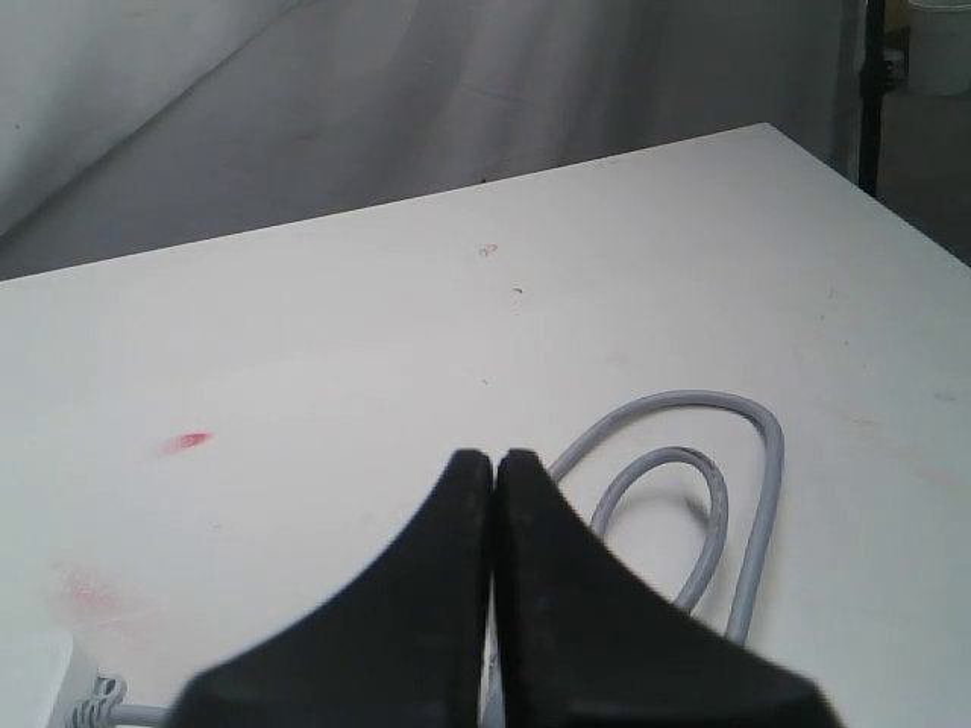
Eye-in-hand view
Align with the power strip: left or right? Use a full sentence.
To center on the power strip, the arm must translate left.
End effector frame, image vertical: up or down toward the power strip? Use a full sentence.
In the gripper's camera frame, the direction toward the power strip is down.
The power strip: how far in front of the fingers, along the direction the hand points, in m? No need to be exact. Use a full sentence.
Along the gripper's pointing direction, the power strip lies ahead of the fingertips by 0.13 meters.
